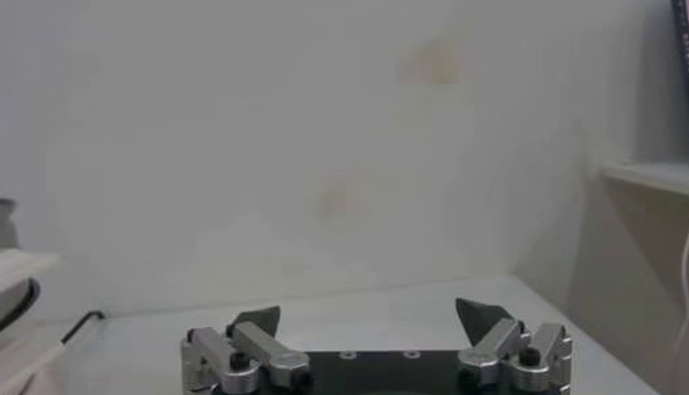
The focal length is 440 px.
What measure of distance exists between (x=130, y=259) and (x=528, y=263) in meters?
0.589

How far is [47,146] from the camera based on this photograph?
0.591 metres

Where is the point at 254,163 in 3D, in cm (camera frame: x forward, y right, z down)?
(61.4, -12.5, -4.7)

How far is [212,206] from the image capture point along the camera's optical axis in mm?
621

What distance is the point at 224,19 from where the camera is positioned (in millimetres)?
576

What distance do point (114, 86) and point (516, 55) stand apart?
0.544m

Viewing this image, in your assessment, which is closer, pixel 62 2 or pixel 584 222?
pixel 62 2

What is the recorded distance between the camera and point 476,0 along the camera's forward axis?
1.943 feet

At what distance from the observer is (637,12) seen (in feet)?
1.998

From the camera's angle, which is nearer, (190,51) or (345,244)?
(190,51)

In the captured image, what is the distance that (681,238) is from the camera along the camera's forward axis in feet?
2.188

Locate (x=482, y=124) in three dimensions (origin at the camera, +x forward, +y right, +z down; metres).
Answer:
(0.624, 0.196, -0.103)

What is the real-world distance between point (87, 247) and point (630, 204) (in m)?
0.801

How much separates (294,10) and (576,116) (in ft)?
1.385

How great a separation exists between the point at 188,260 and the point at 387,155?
323 mm

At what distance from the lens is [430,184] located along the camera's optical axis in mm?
635

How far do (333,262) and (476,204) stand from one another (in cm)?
22.6

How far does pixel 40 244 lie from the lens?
615 mm

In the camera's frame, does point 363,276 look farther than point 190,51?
Yes

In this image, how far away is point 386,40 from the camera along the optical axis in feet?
1.950

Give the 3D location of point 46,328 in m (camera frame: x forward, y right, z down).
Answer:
(0.623, -0.427, 0.188)
